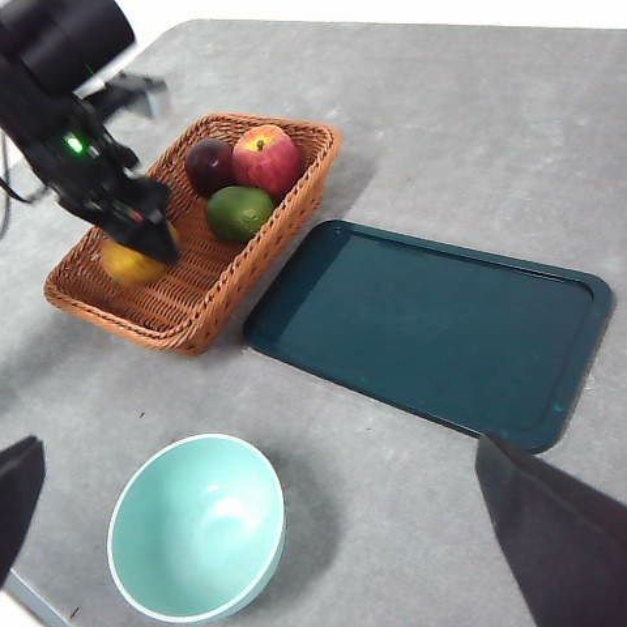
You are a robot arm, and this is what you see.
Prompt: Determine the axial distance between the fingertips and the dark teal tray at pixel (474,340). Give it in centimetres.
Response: 31.6

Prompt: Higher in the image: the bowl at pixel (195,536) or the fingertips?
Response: the fingertips

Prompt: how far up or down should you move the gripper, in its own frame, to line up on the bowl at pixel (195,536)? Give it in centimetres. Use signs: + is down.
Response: 23.4

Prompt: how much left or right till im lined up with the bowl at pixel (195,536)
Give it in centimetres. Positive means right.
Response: -4.7

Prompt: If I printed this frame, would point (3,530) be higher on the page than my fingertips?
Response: no

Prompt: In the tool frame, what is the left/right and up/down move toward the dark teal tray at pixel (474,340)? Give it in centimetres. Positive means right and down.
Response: [16.7, 11.5]

